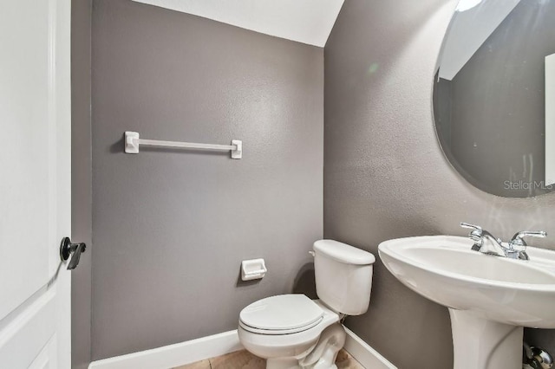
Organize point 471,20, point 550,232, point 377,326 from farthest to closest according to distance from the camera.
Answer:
point 377,326 → point 471,20 → point 550,232

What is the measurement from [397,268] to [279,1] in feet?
5.40

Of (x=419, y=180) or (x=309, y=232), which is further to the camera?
(x=309, y=232)

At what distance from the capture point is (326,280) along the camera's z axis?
4.62 feet

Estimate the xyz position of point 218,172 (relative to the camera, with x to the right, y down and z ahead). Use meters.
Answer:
(-0.37, -0.07, 1.55)

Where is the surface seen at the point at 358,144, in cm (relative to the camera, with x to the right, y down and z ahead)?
(49, -24, 151)

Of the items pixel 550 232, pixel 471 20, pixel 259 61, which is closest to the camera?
pixel 550 232

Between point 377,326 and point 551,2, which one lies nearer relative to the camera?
point 551,2

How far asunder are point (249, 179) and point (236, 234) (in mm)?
358

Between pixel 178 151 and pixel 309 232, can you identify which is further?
pixel 309 232

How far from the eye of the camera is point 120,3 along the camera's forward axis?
1345mm

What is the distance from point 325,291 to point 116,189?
50.2 inches

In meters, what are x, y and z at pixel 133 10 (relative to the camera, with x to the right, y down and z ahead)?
(-0.78, -0.95, 1.37)

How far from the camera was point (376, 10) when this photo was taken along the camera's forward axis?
4.61 ft

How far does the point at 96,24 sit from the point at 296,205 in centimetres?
152

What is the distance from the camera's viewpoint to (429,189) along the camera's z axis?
112cm

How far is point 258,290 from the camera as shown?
165 centimetres

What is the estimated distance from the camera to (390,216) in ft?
4.24

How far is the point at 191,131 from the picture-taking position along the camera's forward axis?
1.49 meters

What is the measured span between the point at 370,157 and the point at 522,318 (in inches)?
38.2

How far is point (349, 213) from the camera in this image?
1.57 meters

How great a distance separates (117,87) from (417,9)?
1.56 metres

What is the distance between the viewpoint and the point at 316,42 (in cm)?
179
